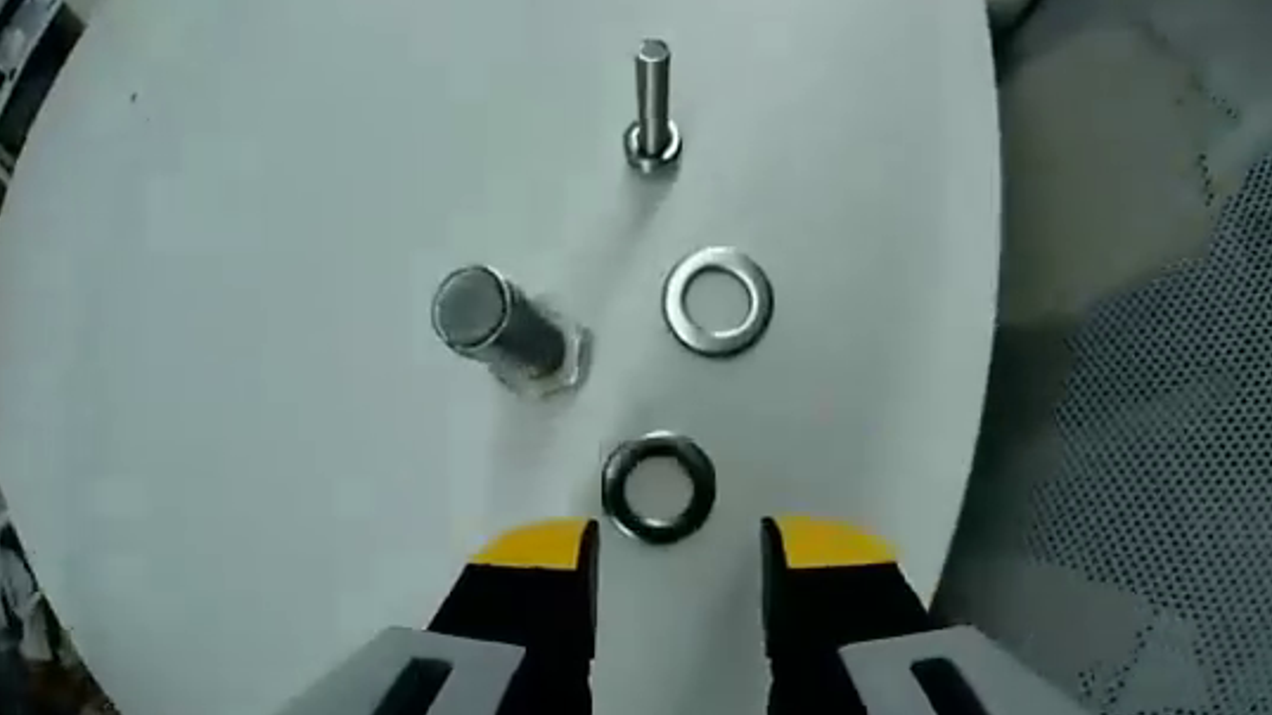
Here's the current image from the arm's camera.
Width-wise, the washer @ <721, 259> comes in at 0.037 meters.
